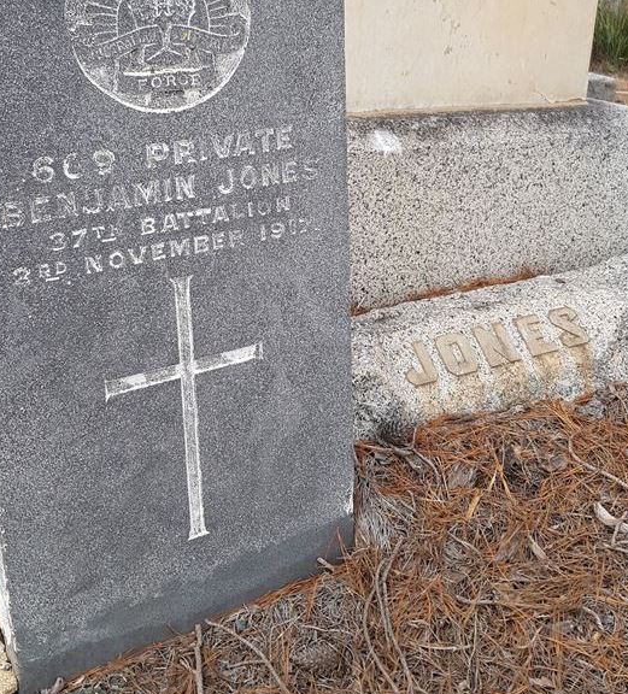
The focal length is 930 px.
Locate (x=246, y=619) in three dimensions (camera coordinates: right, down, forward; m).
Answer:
(-0.15, 0.61, 2.11)

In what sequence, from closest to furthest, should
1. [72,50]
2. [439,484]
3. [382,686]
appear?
[72,50] → [382,686] → [439,484]

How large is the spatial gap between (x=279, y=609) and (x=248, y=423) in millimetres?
440

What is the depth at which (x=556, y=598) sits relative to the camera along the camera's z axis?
6.91ft

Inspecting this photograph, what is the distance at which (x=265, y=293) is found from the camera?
199 centimetres

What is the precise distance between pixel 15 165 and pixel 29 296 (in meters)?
0.24

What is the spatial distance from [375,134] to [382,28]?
14.7 inches

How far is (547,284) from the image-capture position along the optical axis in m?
3.01

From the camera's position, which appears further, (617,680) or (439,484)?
(439,484)

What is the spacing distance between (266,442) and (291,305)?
316mm

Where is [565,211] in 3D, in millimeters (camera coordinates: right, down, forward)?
(945, -509, 3466)

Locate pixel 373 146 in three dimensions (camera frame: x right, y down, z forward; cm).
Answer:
(19, -65, 300)

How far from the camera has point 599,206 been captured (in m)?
3.54

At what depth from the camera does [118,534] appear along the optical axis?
6.35 ft

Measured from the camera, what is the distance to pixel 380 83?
10.3 ft

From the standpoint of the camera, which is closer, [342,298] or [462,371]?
[342,298]

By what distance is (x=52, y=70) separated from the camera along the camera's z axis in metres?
1.59

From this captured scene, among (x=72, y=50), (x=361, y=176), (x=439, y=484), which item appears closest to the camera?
(x=72, y=50)

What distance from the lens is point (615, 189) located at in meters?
3.54

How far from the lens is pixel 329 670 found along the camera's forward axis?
1971 millimetres

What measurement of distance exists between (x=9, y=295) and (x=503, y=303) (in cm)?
164

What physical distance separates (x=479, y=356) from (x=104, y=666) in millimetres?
1302

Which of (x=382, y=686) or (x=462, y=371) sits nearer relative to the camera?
(x=382, y=686)
